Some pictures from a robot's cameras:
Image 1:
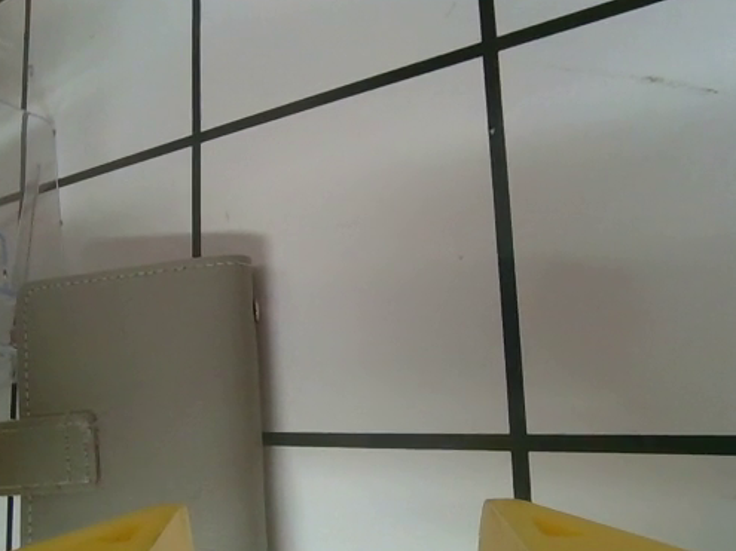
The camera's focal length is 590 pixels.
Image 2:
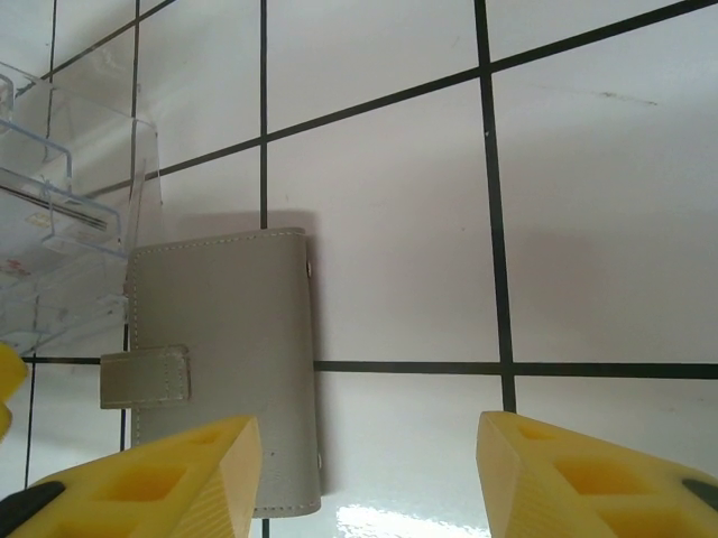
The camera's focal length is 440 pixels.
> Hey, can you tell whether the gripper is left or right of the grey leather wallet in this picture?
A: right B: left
A: right
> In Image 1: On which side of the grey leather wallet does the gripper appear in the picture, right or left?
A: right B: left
A: right
